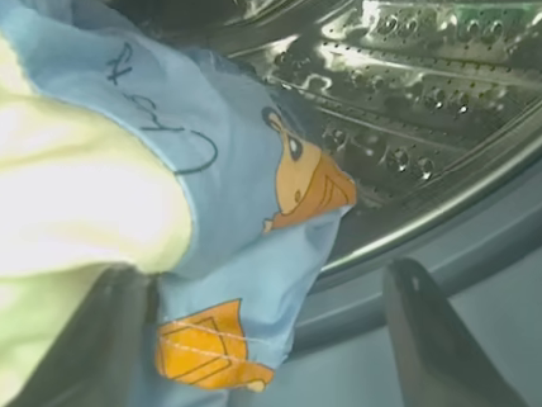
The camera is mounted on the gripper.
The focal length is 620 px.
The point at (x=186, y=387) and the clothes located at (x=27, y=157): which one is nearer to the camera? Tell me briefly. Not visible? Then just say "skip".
That's the clothes located at (x=27, y=157).
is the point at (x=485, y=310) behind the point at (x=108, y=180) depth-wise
yes
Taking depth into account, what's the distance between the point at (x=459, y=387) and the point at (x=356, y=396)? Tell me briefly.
Looks like 118 millimeters.
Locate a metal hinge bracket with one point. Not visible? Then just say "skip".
skip
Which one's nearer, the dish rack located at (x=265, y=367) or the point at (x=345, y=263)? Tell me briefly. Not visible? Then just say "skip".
skip
